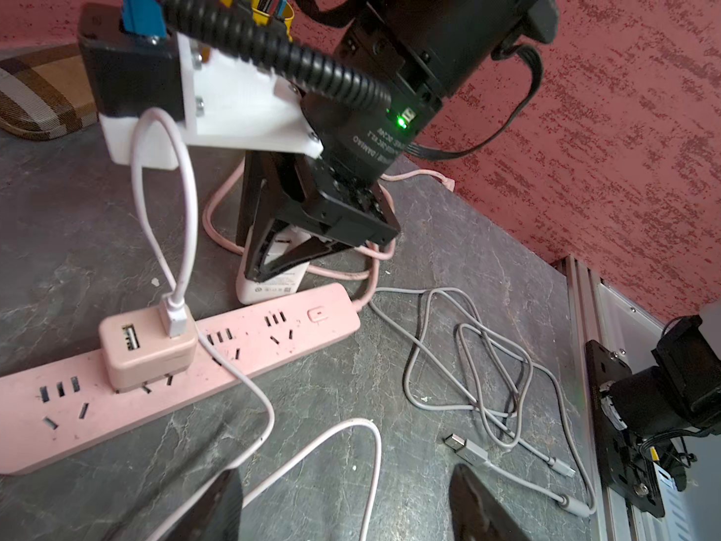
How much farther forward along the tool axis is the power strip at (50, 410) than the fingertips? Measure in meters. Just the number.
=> 0.063
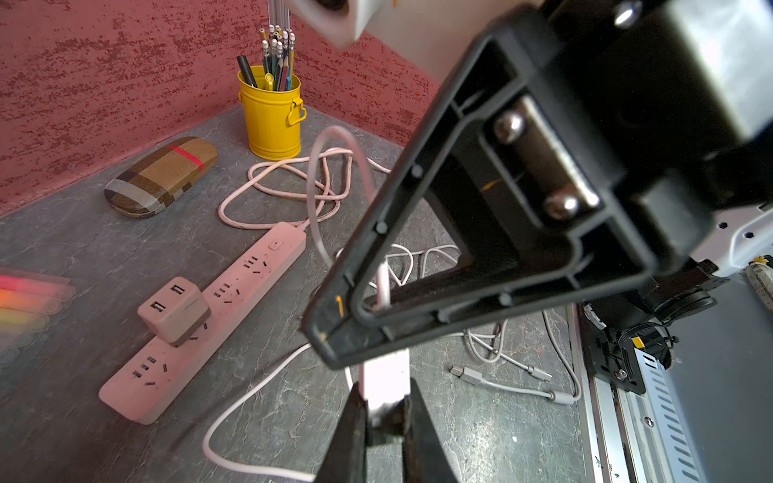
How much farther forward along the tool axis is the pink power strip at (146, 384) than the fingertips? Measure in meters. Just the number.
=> 0.088
